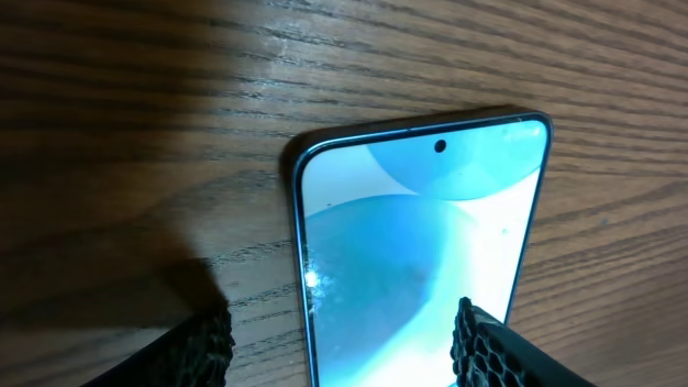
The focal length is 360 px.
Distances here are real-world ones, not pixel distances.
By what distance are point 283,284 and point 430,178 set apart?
50 mm

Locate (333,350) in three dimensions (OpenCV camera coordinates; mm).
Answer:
(-3, 47, 106)

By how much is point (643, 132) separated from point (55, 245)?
184mm

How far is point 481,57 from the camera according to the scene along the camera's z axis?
0.305 feet

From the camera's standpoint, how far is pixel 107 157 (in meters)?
0.071

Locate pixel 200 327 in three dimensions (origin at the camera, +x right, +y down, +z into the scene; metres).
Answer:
(-0.033, 0.031, 0.082)

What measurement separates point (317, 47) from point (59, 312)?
0.083 metres

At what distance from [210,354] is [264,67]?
2.69 inches

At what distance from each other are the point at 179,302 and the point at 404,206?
0.206ft

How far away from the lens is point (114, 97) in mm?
68

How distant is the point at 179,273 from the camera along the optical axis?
8.7cm

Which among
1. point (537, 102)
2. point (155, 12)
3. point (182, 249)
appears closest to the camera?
point (155, 12)

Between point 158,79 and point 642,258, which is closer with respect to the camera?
point 158,79

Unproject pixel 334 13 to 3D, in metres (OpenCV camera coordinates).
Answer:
(-0.002, -0.038, 0.076)

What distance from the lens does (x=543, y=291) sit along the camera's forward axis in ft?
0.495

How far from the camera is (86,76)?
0.212ft

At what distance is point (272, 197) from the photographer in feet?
0.288

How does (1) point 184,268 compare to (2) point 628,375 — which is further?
(2) point 628,375

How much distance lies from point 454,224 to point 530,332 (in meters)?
0.096

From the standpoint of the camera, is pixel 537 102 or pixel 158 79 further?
pixel 537 102

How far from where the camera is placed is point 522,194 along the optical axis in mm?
108

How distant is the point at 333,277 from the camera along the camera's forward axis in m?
0.095

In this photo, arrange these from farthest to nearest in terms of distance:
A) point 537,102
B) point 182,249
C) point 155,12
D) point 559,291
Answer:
point 559,291
point 537,102
point 182,249
point 155,12
